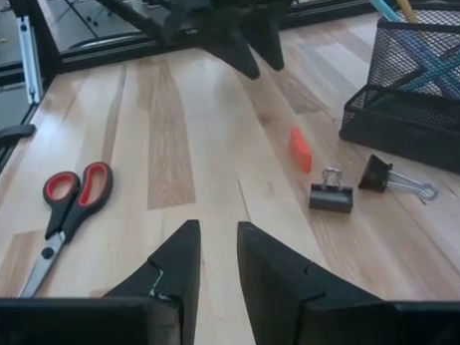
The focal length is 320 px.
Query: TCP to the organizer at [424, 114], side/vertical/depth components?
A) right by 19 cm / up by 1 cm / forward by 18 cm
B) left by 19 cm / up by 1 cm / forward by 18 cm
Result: A)
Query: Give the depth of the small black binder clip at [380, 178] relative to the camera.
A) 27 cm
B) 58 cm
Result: A)
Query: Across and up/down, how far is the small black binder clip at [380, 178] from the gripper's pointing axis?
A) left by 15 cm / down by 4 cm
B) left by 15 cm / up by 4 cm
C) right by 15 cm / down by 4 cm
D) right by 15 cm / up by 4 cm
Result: C)
